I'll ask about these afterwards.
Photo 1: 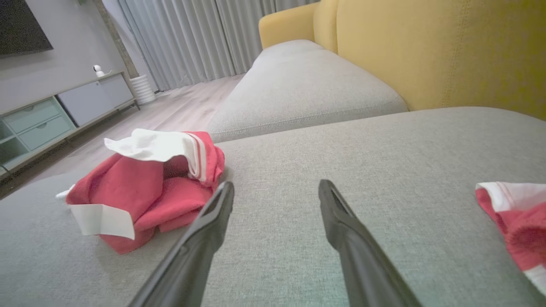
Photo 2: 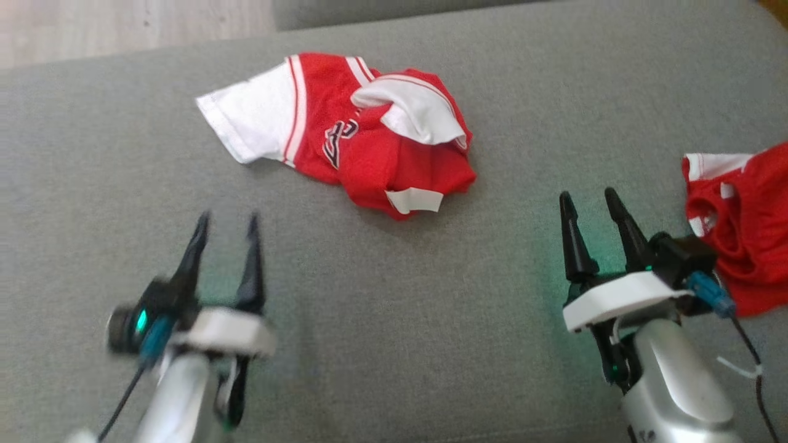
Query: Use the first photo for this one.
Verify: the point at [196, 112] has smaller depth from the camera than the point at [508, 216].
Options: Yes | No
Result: No
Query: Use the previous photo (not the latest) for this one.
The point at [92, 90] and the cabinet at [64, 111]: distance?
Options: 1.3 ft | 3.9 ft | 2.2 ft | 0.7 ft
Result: 1.3 ft
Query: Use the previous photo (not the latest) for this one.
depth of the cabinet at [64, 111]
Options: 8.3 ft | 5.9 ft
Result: 5.9 ft
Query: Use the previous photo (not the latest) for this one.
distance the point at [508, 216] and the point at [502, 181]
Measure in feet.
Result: 0.2 ft.
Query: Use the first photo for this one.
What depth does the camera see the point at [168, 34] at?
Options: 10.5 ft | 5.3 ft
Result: 10.5 ft
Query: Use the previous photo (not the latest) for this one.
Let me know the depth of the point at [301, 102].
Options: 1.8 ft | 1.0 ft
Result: 1.8 ft
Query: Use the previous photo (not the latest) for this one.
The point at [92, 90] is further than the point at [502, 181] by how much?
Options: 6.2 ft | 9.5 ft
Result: 6.2 ft
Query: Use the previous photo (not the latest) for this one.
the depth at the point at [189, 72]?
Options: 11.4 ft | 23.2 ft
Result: 11.4 ft
